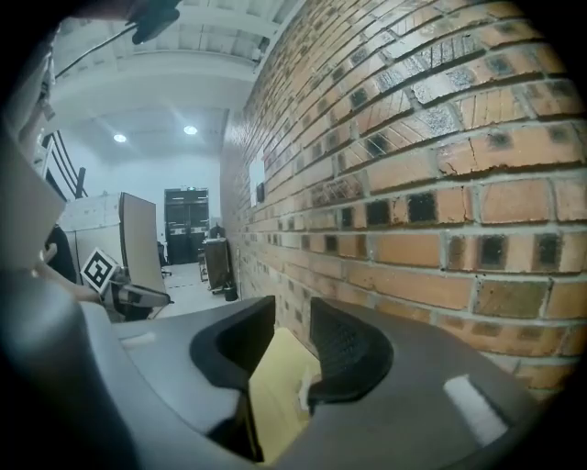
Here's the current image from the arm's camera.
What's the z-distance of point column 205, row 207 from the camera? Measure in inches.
Approximately 198.9 inches.

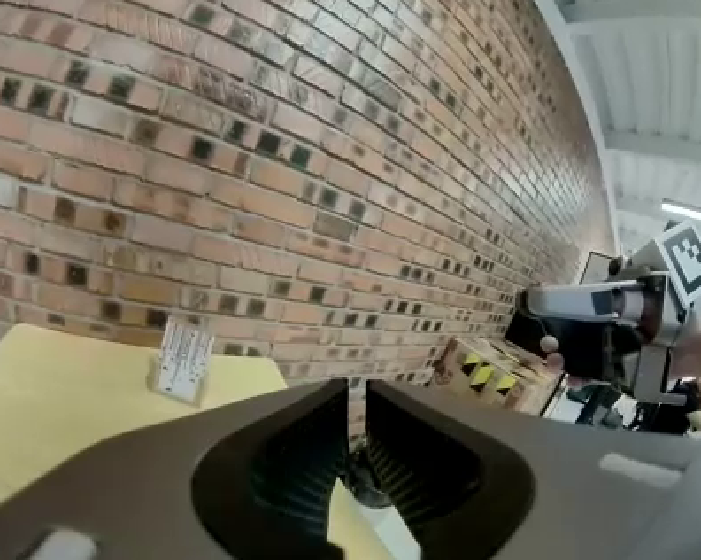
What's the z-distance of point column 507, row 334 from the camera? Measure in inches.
Approximately 59.3 inches.

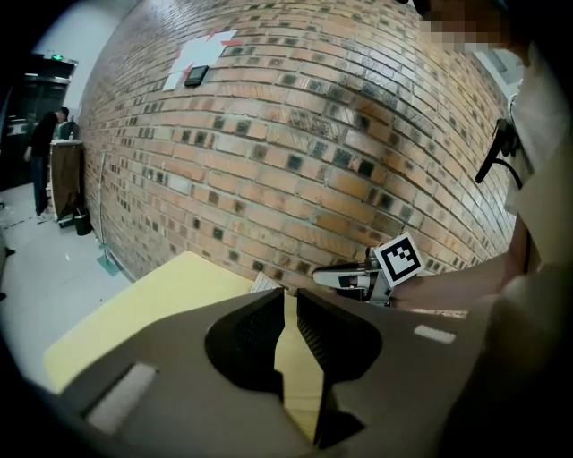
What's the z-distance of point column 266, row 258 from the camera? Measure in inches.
Approximately 18.0 inches.

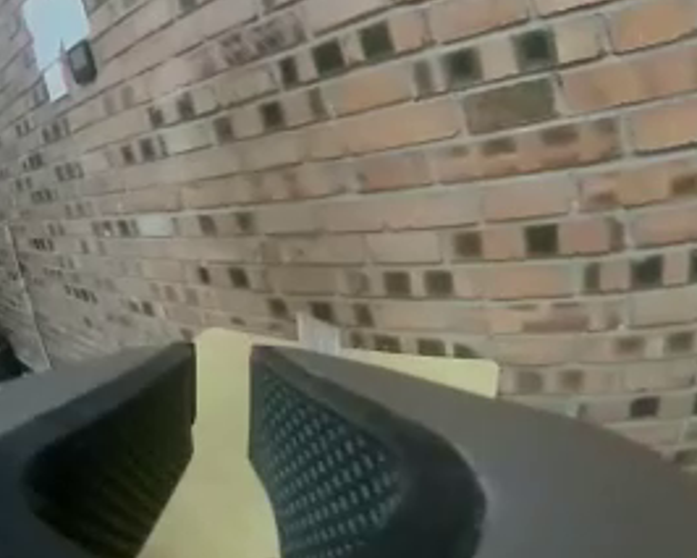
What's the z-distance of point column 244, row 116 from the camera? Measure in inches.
Approximately 23.7 inches.

